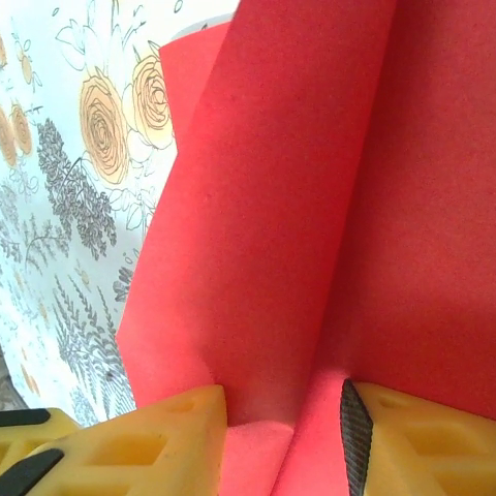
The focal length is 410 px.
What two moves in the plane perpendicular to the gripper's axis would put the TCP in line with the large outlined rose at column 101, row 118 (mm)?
left: 66 mm / up: 53 mm
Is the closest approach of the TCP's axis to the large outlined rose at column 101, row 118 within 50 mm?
nope
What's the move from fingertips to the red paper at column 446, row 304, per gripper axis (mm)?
right: 27 mm / up: 34 mm / back: 11 mm
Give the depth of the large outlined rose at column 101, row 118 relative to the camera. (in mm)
around 146 mm
